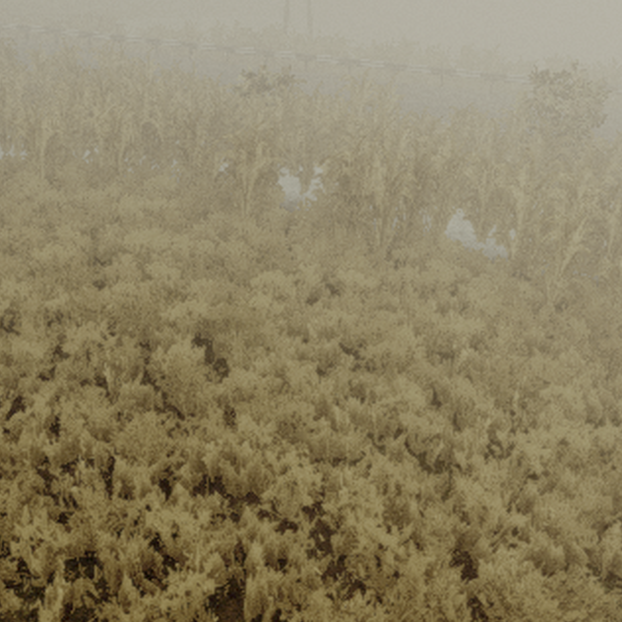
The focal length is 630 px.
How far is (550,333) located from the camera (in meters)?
8.85

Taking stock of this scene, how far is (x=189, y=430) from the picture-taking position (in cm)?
639

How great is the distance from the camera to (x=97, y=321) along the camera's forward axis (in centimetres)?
778

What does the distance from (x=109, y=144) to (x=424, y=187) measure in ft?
21.4

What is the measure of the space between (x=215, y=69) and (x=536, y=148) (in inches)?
629

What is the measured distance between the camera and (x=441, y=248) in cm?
1098

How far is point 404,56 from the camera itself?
91.1 ft

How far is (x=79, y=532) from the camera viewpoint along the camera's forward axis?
5099 mm

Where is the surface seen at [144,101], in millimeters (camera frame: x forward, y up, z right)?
(14529, 5170, -4094)

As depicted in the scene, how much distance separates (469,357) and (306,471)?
134 inches

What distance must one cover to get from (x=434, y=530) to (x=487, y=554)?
436 mm

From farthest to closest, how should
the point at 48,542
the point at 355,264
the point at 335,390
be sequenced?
the point at 355,264 > the point at 335,390 > the point at 48,542

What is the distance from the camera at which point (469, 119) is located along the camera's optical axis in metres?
16.1

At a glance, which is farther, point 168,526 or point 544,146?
point 544,146

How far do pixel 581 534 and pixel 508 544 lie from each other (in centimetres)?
60

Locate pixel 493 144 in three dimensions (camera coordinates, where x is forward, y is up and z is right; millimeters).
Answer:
(14420, 3837, 4033)

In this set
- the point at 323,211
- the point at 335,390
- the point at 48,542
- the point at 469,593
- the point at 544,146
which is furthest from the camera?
the point at 544,146

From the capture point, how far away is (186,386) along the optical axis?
22.3 feet

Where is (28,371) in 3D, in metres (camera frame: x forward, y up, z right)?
(7.08, -0.67, -3.28)

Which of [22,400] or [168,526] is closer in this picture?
[168,526]

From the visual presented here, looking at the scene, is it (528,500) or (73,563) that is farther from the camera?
(528,500)
